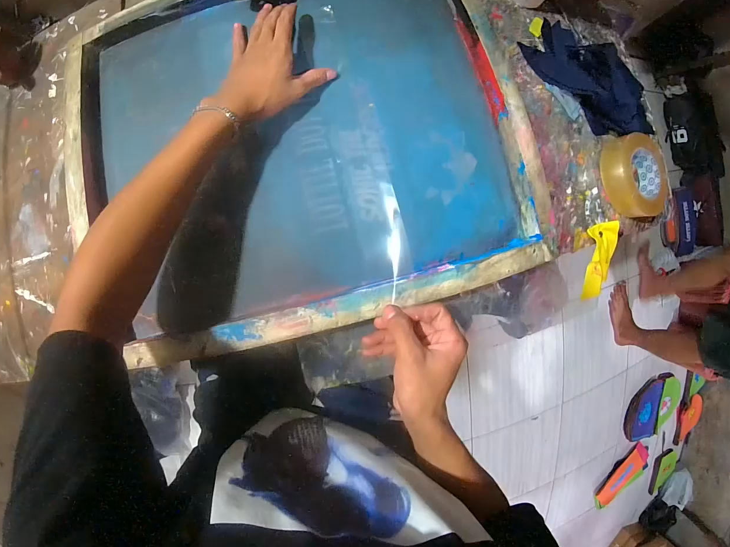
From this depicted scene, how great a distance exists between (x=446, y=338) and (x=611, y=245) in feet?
1.080

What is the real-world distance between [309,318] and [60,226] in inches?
13.87

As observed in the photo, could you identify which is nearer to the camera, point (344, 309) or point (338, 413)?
point (344, 309)

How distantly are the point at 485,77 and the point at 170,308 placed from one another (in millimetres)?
467

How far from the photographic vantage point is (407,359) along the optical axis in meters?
0.320

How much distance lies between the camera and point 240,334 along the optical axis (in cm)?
34.0

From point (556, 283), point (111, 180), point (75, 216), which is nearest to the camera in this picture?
point (75, 216)

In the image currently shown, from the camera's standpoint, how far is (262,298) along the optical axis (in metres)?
0.379

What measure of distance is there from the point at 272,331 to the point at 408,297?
5.47 inches

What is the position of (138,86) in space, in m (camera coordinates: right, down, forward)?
(-0.273, -0.233, 0.334)

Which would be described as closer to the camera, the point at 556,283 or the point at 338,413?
the point at 338,413

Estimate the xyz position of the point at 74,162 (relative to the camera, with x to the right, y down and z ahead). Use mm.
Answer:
(-332, -129, 300)

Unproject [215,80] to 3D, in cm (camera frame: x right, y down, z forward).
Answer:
(-16.8, -22.7, 34.9)

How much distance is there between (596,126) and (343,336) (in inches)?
18.69

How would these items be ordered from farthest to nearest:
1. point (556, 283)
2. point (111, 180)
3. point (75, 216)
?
point (556, 283)
point (111, 180)
point (75, 216)

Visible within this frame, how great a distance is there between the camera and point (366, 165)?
1.258 feet

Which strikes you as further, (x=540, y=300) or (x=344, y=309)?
(x=540, y=300)

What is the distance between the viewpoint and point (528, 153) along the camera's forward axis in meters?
0.369

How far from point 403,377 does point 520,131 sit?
0.299 meters

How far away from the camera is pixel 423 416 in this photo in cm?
32.0

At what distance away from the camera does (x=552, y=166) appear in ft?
1.365

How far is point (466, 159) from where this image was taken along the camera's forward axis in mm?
398

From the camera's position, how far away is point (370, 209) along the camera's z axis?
391mm
